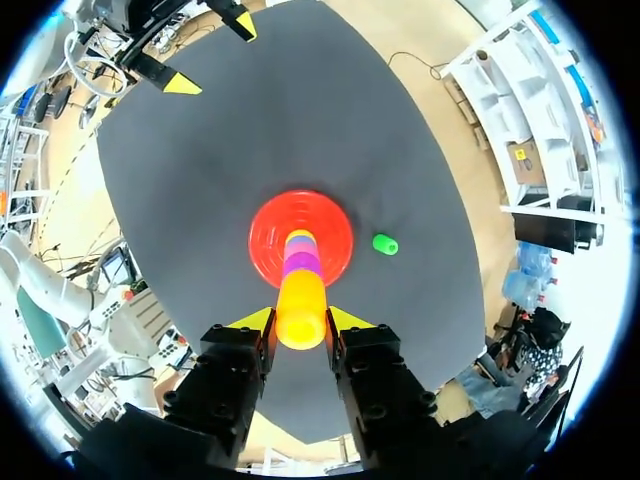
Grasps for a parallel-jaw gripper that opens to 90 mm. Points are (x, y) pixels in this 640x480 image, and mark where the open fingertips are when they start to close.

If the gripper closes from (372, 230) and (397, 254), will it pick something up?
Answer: Yes

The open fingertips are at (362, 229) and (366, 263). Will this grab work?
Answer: No

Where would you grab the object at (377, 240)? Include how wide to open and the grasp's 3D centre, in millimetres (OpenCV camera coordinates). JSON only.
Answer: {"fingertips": [[378, 255], [389, 231]], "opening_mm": 46, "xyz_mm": [127, 17, 340]}

